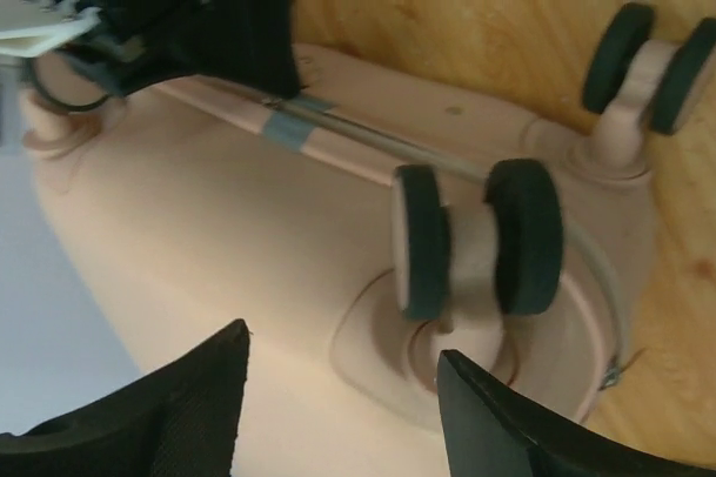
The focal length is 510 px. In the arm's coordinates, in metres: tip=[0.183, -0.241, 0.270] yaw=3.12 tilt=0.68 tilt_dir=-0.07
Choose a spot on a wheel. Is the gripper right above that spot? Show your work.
Wheel: pixel (476, 240)
Where the gripper would land: (433, 259)
Offset right in the image ≈ 0.006 m
Offset up in the image ≈ 0.000 m
Image right, in the arm's axes = (cos(yaw), sin(yaw)) = (cos(3.12), sin(3.12)) = (-1.000, 0.022)
Image up, in the arm's axes = (-sin(yaw), cos(yaw)) = (-0.022, -1.000)
Move = offset right × image right + offset up × image up = 0.006 × (-1.000, 0.022) + 0.000 × (-0.022, -1.000) = (-0.006, 0.000) m
Target = tip + move = (0.183, -0.241) + (-0.006, 0.000) = (0.177, -0.241) m
Distance to move = √((-0.006)² + 0.000²) = 0.006 m
Lined up (within 0.02 m)? 0.006 < 0.02, so yes
